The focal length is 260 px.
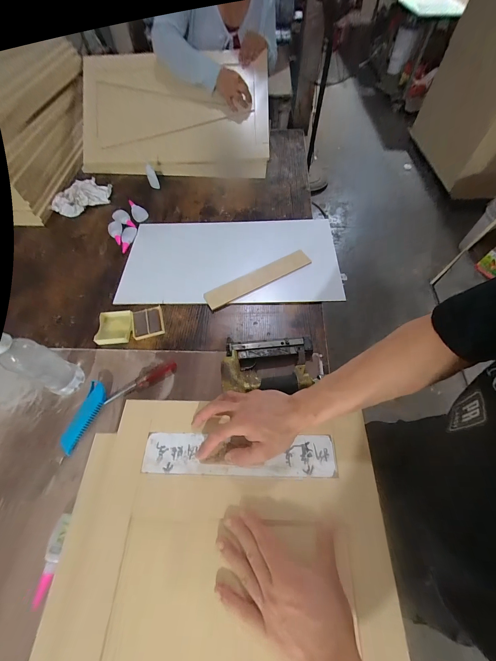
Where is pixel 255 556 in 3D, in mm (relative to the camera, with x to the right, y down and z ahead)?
(9, 275, 316)

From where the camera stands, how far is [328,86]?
1.810 meters

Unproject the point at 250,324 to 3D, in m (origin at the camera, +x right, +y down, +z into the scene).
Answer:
(0.006, -0.013, 0.594)

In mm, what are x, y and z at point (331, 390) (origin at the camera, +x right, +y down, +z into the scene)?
(115, 83, 357)

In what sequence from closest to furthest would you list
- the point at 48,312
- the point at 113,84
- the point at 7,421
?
1. the point at 7,421
2. the point at 48,312
3. the point at 113,84

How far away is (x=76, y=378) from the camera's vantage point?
20.60 inches

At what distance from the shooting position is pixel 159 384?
0.529 metres

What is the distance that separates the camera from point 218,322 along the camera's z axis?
0.595 metres

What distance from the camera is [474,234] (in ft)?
5.629

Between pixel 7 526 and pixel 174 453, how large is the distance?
0.981 feet

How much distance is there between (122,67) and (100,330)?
0.873m

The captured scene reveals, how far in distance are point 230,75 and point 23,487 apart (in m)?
1.132

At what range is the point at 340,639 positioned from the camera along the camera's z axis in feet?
0.824

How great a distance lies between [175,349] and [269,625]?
0.444 m

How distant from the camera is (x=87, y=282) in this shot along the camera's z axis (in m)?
0.660

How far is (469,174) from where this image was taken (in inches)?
73.55

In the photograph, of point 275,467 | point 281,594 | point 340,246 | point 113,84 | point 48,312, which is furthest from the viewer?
point 340,246

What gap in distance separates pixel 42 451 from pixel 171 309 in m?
0.356

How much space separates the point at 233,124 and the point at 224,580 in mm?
1124

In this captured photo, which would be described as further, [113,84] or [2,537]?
[113,84]

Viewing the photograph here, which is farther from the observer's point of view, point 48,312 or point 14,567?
point 48,312

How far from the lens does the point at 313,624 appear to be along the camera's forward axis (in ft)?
0.860
